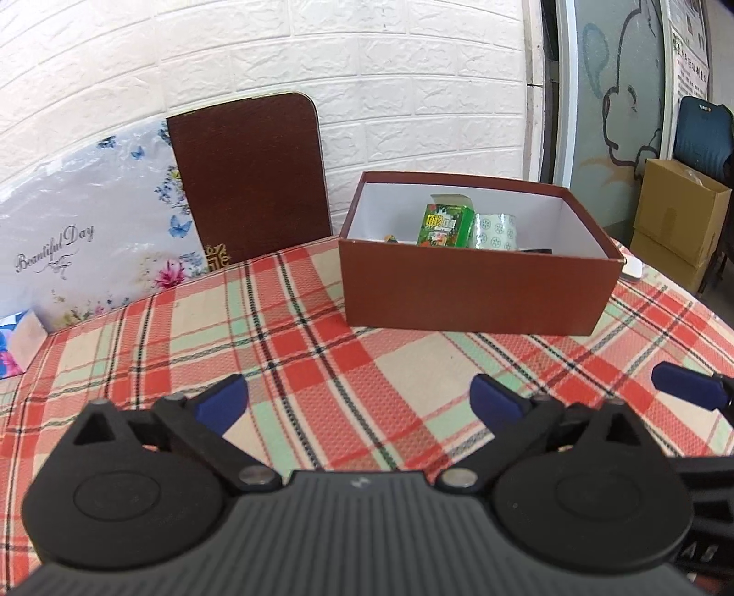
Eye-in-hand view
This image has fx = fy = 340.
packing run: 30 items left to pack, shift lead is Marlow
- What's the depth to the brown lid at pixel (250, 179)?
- 45.8 cm
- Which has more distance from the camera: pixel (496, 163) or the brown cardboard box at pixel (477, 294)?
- Pixel (496, 163)
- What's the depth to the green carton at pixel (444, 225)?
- 37.1 cm
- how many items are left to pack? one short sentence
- There are 30 items left to pack.
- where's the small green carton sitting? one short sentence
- It's inside the open brown box with the white interior.
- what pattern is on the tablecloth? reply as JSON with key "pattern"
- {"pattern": "plaid"}
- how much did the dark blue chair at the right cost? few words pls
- Can't tell from a photo.
